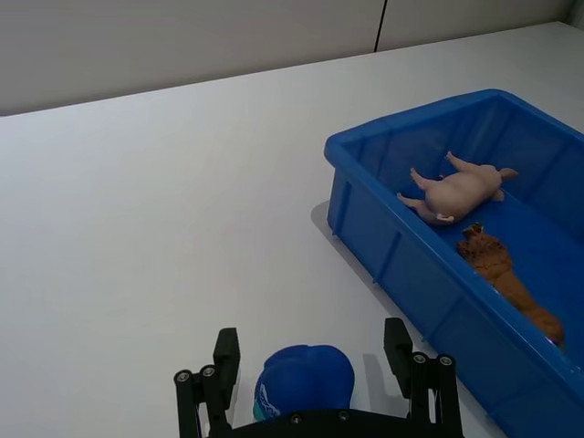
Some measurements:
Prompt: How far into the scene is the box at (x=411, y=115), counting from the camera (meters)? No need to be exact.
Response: Approximately 0.25 meters.

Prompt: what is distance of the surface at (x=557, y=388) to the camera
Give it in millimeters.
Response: I'd estimate 132 millimeters.

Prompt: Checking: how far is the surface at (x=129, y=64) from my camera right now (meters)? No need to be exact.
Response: Its depth is about 0.37 meters.

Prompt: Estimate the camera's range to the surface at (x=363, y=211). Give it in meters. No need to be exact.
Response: Around 0.22 meters.

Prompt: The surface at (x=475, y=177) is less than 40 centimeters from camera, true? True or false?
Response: True

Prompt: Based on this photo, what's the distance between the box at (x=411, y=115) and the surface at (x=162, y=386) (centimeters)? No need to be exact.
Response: Around 23 centimeters, point to point.

